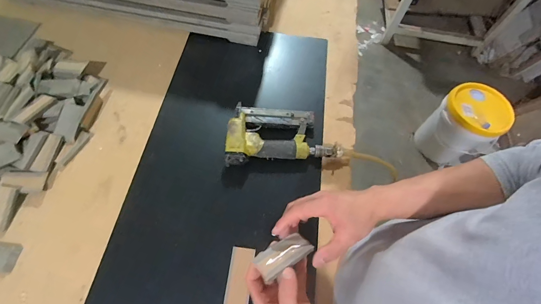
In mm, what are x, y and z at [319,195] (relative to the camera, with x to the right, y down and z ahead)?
(70, 63, 390)

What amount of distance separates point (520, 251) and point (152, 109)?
2.065 feet

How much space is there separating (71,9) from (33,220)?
55.0 cm

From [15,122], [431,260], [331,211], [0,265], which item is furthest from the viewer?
[15,122]

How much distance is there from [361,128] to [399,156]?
10.21 inches

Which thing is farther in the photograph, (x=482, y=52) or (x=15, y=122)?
(x=482, y=52)

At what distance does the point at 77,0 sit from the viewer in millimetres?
695

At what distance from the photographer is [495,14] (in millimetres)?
2100

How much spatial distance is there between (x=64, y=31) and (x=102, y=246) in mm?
583

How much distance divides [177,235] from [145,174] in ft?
0.477

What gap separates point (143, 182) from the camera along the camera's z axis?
56.3 centimetres

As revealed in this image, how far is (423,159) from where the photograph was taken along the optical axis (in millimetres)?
1531

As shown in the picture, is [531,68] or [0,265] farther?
[531,68]

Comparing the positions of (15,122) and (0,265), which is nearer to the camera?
(0,265)

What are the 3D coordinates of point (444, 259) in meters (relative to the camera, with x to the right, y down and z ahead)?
(0.175, 0.108, 0.273)

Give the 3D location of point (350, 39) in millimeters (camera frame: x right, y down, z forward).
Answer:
(219, -308, 742)

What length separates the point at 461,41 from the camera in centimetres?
191.4

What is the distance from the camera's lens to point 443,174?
392 mm

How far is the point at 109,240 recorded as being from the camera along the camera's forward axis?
1.672 ft

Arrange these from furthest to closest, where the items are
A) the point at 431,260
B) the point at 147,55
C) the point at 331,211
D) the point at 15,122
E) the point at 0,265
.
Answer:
the point at 147,55
the point at 15,122
the point at 0,265
the point at 331,211
the point at 431,260

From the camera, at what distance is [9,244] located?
48.0cm

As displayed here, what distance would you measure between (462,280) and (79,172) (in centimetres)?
63.5

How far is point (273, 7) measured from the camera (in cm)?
78.1
